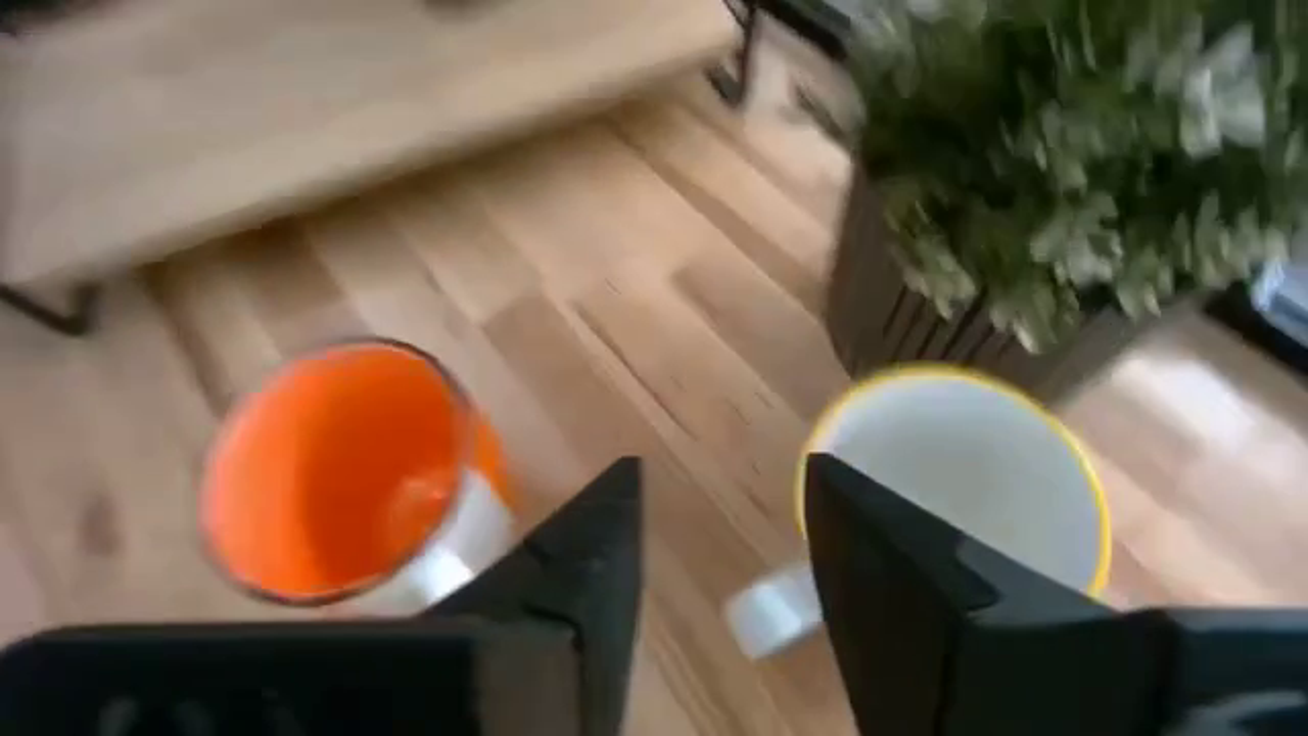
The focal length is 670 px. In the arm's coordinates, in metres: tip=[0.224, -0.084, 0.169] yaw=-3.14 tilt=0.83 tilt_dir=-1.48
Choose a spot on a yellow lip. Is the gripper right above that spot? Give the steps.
Yellow lip: at (879, 381)
Spot straight below the gripper: (734, 613)
Gap right in the image ≈ 0.048 m
Gap up in the image ≈ 0.058 m
Image right, in the arm's axes = (cos(yaw), sin(yaw)) = (cos(-3.14), sin(-3.14)) = (-1.000, -0.002)
Image up, in the arm's axes = (-sin(yaw), cos(yaw)) = (0.002, -1.000)
Move = gap right × image right + gap up × image up = 0.048 × (-1.000, -0.002) + 0.058 × (0.002, -1.000) = (-0.048, -0.058) m
Target = tip + move = (0.224, -0.084) + (-0.048, -0.058) = (0.176, -0.142) m
Length of the move = √((-0.048)² + (-0.058)²) = 0.075 m
Lined up (within 0.02 m)? 0.075 ≥ 0.02, so no
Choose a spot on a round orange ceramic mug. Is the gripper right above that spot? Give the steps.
Round orange ceramic mug: at (356, 518)
Spot straight below the gripper: (734, 613)
Gap right in the image ≈ -0.152 m
Gap up in the image ≈ 0.033 m
Image right, in the arm's axes = (cos(yaw), sin(yaw)) = (cos(-3.14), sin(-3.14)) = (-1.000, -0.002)
Image up, in the arm's axes = (-sin(yaw), cos(yaw)) = (0.002, -1.000)
Move = gap right × image right + gap up × image up = -0.152 × (-1.000, -0.002) + 0.033 × (0.002, -1.000) = (0.152, -0.033) m
Target = tip + move = (0.224, -0.084) + (0.152, -0.033) = (0.376, -0.117) m
Length of the move = √(0.152² + (-0.033)²) = 0.156 m
Lined up (within 0.02 m)? 0.156 ≥ 0.02, so no
